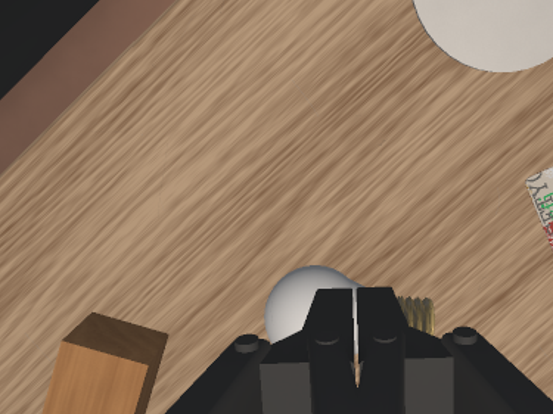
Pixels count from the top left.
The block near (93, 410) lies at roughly 282 mm from the camera.
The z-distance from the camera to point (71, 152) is 292 mm.
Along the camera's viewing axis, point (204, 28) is 273 mm out.
